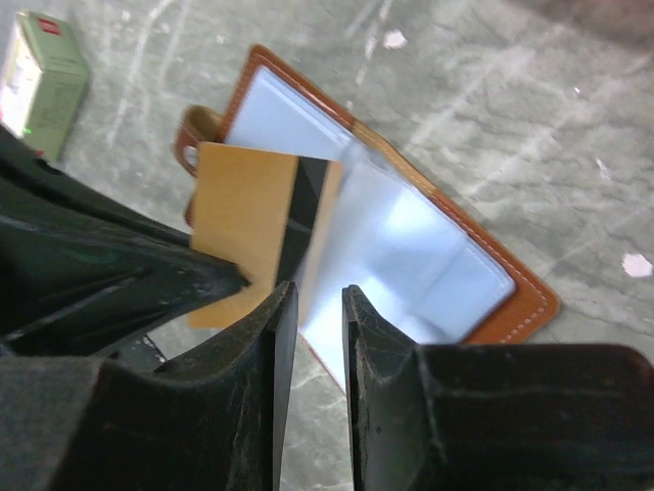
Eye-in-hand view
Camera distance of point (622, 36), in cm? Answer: Close to 11.1 cm.
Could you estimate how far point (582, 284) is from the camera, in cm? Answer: Roughly 12.6 cm.
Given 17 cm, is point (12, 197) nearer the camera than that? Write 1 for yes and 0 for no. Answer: 1
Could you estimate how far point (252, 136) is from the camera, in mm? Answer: The camera is 177 mm from point (252, 136).
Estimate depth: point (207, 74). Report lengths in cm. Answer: Roughly 22.0 cm.
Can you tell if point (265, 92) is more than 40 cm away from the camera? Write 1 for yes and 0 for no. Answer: 0
